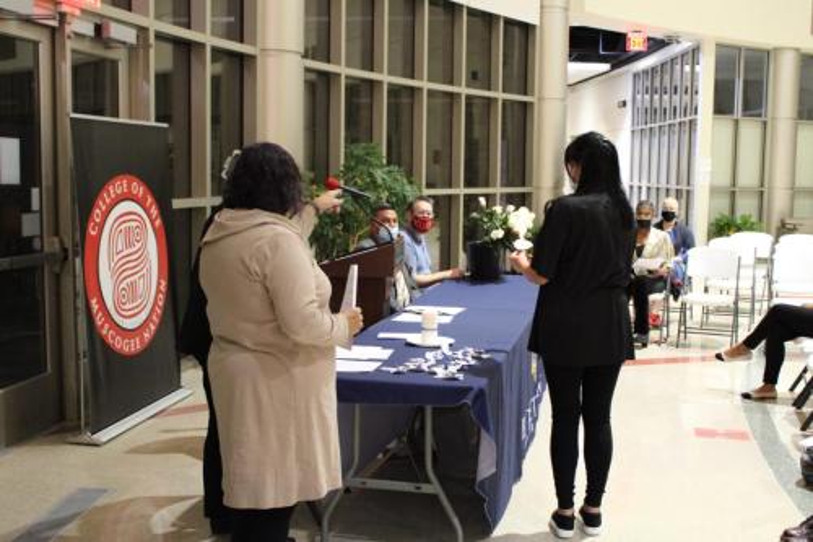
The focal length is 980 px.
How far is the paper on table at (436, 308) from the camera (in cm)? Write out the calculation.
Opposite edges: (405, 309), (463, 311)
Actual span ≈ 30.6 cm
Span in the image = sqrt((463 - 405)^2 + (311 - 309)^2) = 58 px
Distance from the camera = focal length * actual span / span in the image = 980 * 30.6 / 58 = 517.0 cm
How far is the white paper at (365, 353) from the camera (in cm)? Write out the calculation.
Opposite edges: (335, 351), (391, 354)
Actual span ≈ 23.0 cm
Span in the image = sqrt((391 - 335)^2 + (354 - 351)^2) = 56 px
Distance from the camera = focal length * actual span / span in the image = 980 * 23.0 / 56 = 402.5 cm
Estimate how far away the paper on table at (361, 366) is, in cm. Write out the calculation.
Opposite edges: (335, 363), (380, 366)
Actual span ≈ 17.3 cm
Span in the image = sqrt((380 - 335)^2 + (366 - 363)^2) = 45 px
Distance from the camera = focal length * actual span / span in the image = 980 * 17.3 / 45 = 376.8 cm
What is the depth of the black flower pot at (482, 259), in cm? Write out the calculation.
Opposite edges: (484, 241), (484, 283)
Actual span ≈ 27.5 cm
Span in the image = 283 - 241 = 42 px
Distance from the camera = focal length * actual span / span in the image = 980 * 27.5 / 42 = 641.7 cm
